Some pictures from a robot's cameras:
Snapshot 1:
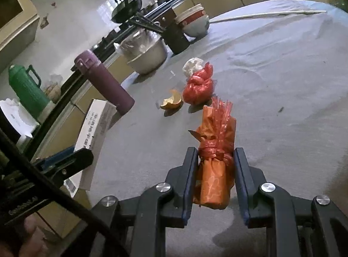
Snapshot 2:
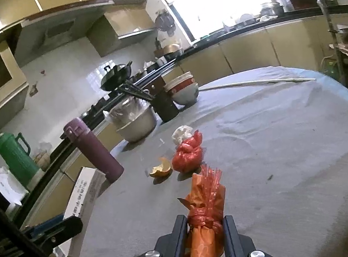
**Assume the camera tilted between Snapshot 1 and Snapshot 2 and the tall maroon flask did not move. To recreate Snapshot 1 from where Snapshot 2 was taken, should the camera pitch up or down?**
down

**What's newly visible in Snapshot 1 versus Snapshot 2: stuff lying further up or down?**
down

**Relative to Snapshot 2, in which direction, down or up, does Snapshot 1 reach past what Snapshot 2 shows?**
down

